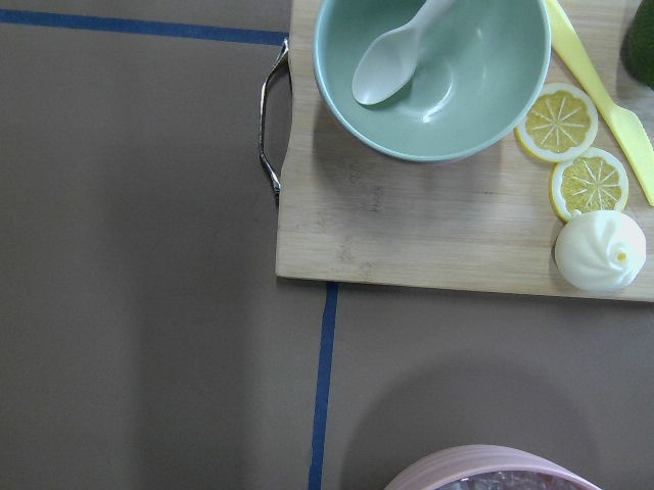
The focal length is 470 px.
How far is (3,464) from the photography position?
0.363 m

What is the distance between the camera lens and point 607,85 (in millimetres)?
347

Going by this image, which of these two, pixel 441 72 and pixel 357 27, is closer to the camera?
pixel 357 27

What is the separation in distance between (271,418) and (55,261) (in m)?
0.202

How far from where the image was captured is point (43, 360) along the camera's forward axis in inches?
14.18

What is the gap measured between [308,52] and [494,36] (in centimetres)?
12.7

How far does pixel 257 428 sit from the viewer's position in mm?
362

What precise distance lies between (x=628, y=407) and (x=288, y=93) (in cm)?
35.4

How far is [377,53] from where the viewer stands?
0.308 meters

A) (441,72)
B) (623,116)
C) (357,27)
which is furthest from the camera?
(623,116)

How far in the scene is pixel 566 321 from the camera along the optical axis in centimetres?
35.9

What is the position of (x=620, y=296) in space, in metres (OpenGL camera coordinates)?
(0.217, -0.039, -0.350)

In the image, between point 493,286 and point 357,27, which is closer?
point 357,27

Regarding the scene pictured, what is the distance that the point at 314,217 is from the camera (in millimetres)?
347

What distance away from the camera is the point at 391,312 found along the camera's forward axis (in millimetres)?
359

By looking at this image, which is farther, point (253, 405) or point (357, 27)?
point (253, 405)

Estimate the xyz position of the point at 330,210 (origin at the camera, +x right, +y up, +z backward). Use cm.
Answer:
(0.2, 2.4, -34.7)

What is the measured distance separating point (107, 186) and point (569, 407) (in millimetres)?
390

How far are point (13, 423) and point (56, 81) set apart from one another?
26.3 centimetres

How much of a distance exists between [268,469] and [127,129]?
280mm

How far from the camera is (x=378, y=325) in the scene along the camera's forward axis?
0.359 metres

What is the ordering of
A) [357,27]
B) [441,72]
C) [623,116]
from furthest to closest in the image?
[623,116] → [441,72] → [357,27]

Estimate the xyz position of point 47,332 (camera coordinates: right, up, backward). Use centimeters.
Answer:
(-21.4, -6.8, -35.9)
